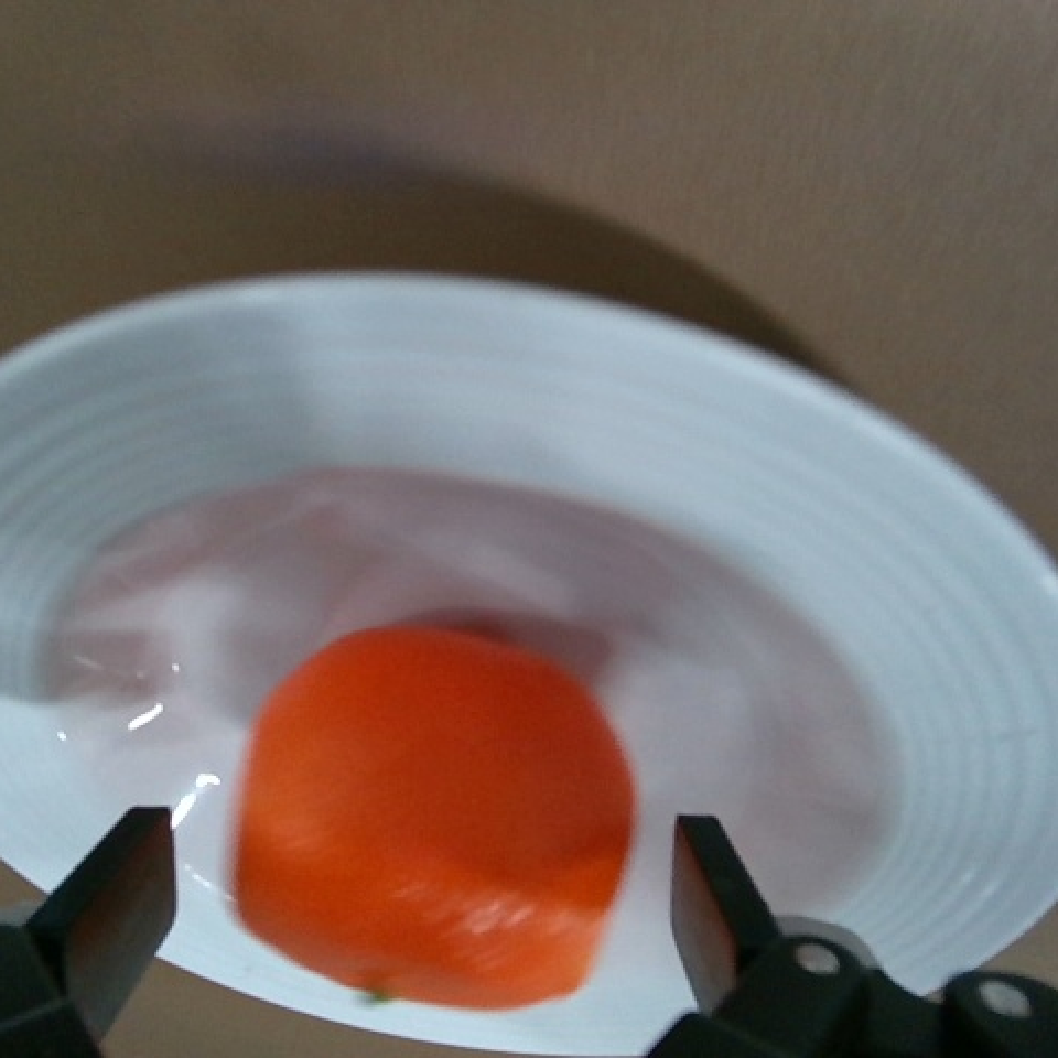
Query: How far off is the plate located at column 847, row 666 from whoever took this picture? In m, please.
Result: approximately 0.133m
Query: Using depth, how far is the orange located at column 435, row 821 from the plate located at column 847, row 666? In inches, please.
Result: approximately 2.7in
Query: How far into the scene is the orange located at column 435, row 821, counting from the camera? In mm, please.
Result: approximately 127mm
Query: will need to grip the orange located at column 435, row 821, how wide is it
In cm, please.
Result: approximately 6.2cm
